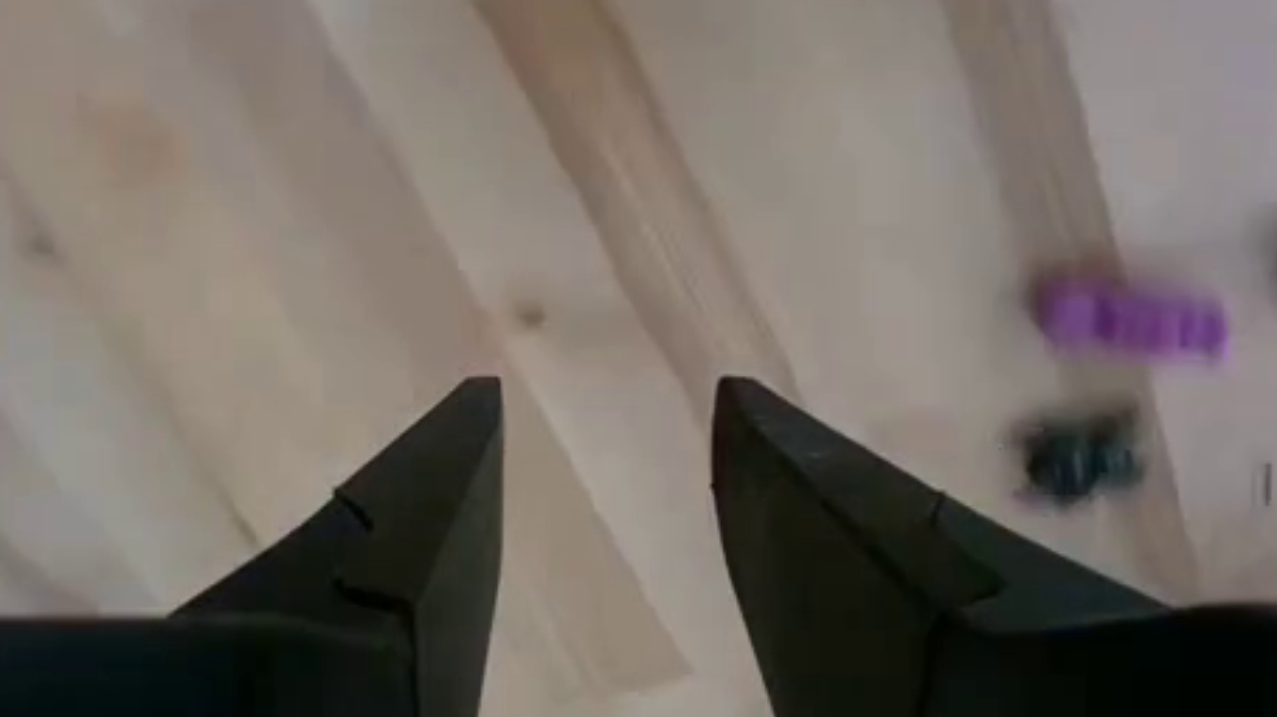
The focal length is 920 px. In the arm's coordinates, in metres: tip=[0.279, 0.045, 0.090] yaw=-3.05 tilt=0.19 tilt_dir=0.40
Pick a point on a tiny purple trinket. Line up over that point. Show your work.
Tiny purple trinket: at (1095, 313)
Spot straight below the gripper: (671, 186)
Error right in the picture ≈ 0.089 m
Error up in the picture ≈ -0.021 m
Picture right, in the arm's axes = (cos(yaw), sin(yaw)) = (cos(-3.05), sin(-3.05)) = (-0.996, -0.091)
Picture up, in the arm's axes = (-sin(yaw), cos(yaw)) = (0.091, -0.996)
Move = error right × picture right + error up × picture up = 0.089 × (-0.996, -0.091) + (-0.021) × (0.091, -0.996) = (-0.091, 0.013) m
Target = tip + move = (0.279, 0.045) + (-0.091, 0.013) = (0.188, 0.058) m
Length of the move = √((-0.091)² + 0.013²) = 0.092 m
Lined up before the move (within 0.02 m)? 0.092 ≥ 0.02, so no
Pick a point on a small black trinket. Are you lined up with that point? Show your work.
Small black trinket: at (1084, 462)
Spot straight below the gripper: (671, 186)
Error right in the picture ≈ 0.100 m
Error up in the picture ≈ -0.062 m
Picture right, in the arm's axes = (cos(yaw), sin(yaw)) = (cos(-3.05), sin(-3.05)) = (-0.996, -0.091)
Picture up, in the arm's axes = (-sin(yaw), cos(yaw)) = (0.091, -0.996)
Move = error right × picture right + error up × picture up = 0.100 × (-0.996, -0.091) + (-0.062) × (0.091, -0.996) = (-0.105, 0.053) m
Target = tip + move = (0.279, 0.045) + (-0.105, 0.053) = (0.174, 0.098) m
Length of the move = √((-0.105)² + 0.053²) = 0.118 m
Lined up (within 0.02 m)? 0.118 ≥ 0.02, so no
